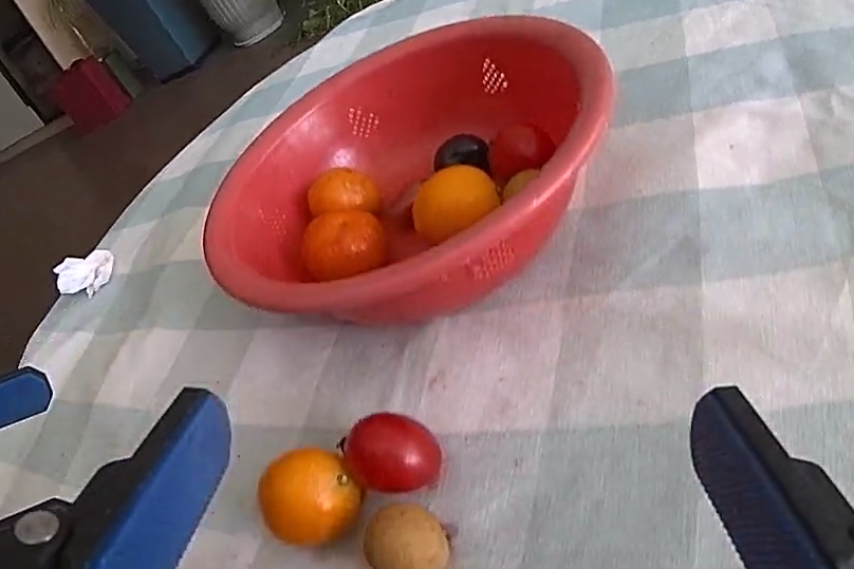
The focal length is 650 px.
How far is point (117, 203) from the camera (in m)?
1.928
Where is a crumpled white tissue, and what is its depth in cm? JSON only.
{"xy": [84, 273], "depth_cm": 41.4}
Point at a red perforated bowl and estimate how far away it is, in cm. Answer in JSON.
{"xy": [351, 300], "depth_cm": 21.2}
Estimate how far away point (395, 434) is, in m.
0.206
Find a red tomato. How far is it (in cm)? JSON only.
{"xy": [393, 453], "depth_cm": 20.3}
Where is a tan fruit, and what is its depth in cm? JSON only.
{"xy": [406, 543], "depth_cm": 18.0}
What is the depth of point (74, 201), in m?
2.160
